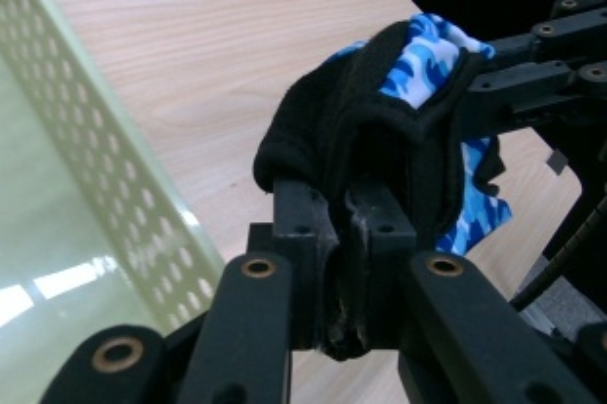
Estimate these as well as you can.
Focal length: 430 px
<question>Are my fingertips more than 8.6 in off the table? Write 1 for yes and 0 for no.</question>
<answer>0.</answer>
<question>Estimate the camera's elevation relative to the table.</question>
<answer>Roughly 9.0 in.</answer>
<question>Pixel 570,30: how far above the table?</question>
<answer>Roughly 7.2 in.</answer>
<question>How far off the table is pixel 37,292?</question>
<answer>Roughly 0.0 in.</answer>
